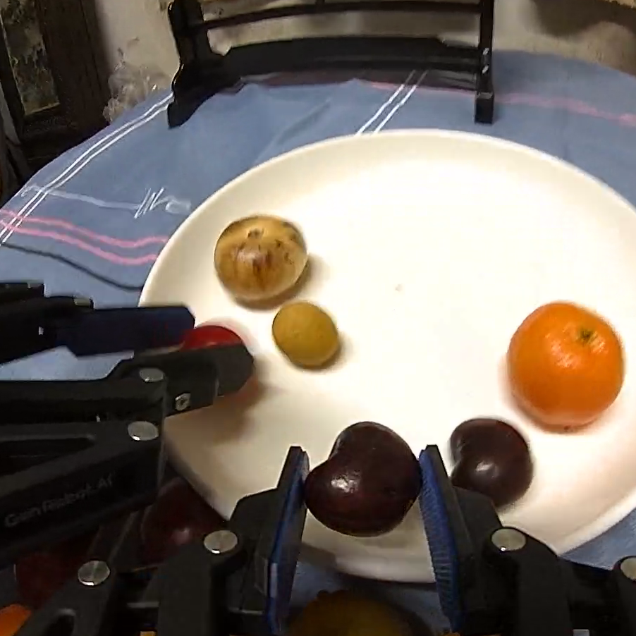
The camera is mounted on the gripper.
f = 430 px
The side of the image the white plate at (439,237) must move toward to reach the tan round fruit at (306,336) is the left.
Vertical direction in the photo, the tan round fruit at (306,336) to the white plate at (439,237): up.
